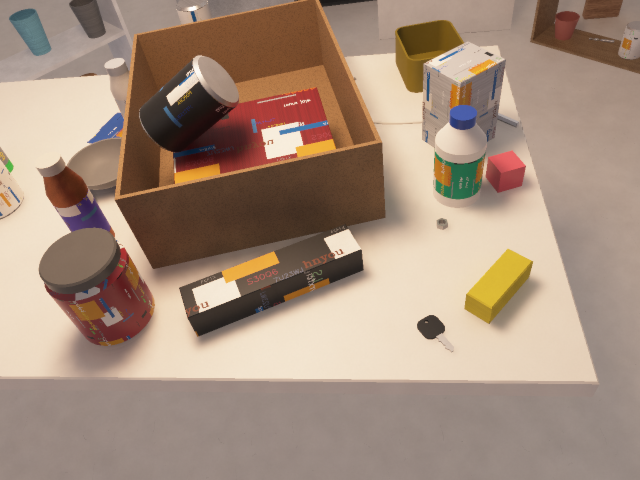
How much distance separates the camera from the bottle seen at column 459, row 159? -> 0.619 meters
How much distance separates the camera from the block seen at column 498, row 285? -> 0.554 meters
How much distance separates the camera from the spot at pixel column 606, row 157? -> 1.581 meters
How much distance separates the camera from the bowl seen at column 98, row 163? -> 0.823 meters
How much distance separates the camera from the spot at pixel column 168, row 143? -> 0.670 meters
How much distance separates the camera from the spot at pixel column 440, row 50? -> 0.930 meters
In terms of distance from the camera, does the spot at pixel column 110, row 148 exceed the spot at pixel column 624, row 62? -> no
What is the depth separation between the spot at pixel column 229, row 325 and the spot at pixel column 376, row 115, the farther of the two? -> 0.232 meters
